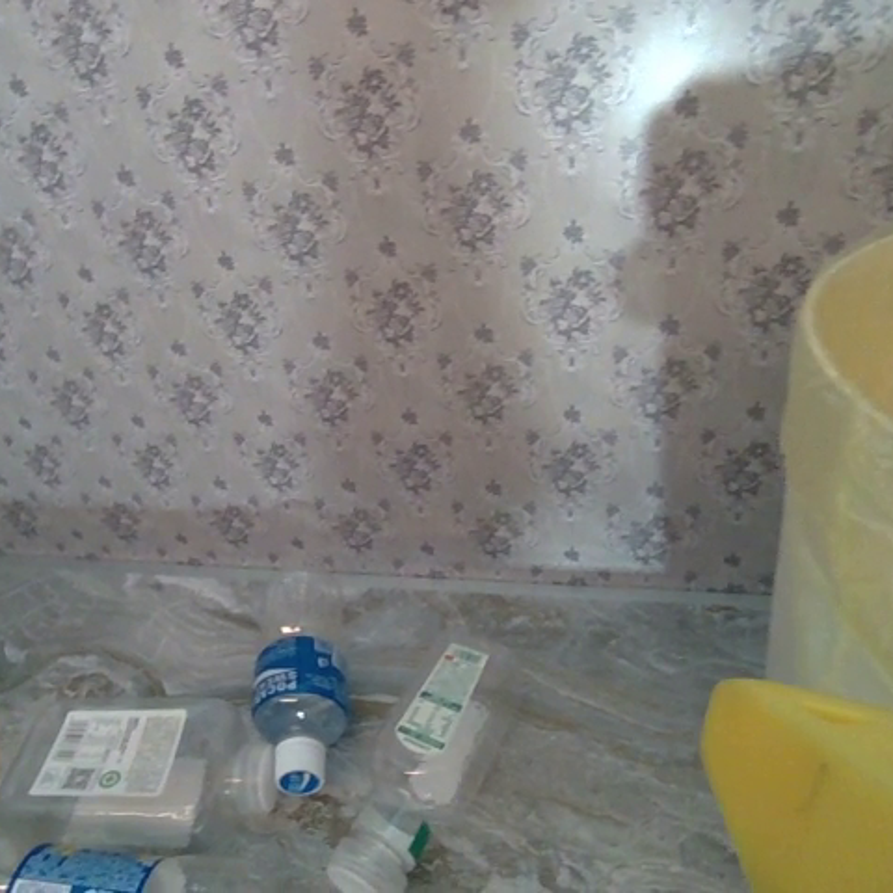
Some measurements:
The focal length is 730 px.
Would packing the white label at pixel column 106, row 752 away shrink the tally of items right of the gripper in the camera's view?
no
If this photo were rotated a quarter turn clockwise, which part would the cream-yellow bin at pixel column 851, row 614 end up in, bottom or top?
bottom
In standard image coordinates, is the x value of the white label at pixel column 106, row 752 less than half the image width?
yes
